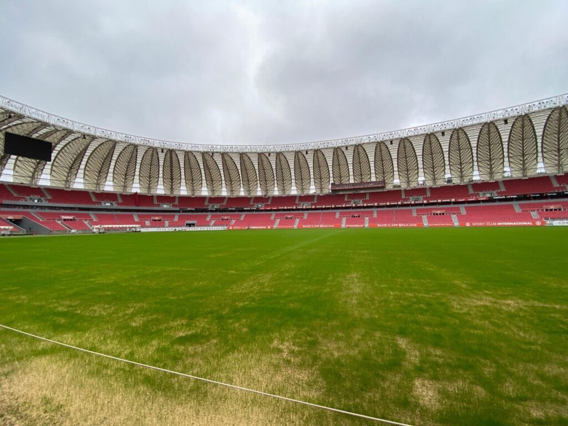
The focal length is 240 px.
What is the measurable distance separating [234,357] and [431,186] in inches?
2539

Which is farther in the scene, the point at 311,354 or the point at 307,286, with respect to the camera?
the point at 307,286

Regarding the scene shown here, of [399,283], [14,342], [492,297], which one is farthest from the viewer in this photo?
[399,283]

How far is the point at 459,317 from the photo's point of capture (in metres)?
4.48

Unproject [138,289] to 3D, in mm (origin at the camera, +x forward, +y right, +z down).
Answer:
(6680, -4079, 2160)

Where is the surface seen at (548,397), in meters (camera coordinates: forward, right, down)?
(2.39, 2.67, 1.86)

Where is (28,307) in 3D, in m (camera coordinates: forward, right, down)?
(5.43, -5.86, 2.16)

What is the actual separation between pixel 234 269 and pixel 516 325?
25.3ft

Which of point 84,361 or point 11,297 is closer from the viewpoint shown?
point 84,361

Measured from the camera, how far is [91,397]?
2.55 meters

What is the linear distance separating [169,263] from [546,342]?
11528mm

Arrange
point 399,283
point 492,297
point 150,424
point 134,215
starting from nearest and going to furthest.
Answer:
1. point 150,424
2. point 492,297
3. point 399,283
4. point 134,215

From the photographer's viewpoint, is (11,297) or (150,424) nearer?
(150,424)

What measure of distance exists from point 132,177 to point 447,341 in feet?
214

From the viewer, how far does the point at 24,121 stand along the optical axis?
105 feet

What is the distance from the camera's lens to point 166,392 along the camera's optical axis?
8.46 feet

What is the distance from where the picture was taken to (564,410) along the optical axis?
7.38ft

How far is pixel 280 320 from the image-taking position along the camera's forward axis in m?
4.47

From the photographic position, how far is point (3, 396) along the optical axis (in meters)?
2.59

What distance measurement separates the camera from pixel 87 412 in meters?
2.38

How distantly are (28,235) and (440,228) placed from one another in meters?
69.8

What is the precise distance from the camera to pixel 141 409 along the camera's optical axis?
236cm

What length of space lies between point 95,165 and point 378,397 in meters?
63.0
